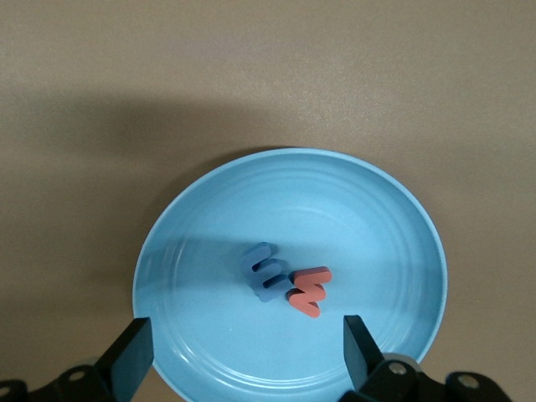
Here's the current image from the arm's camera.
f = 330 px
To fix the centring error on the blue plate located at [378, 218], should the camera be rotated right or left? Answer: right
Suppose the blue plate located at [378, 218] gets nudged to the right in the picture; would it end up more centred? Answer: no
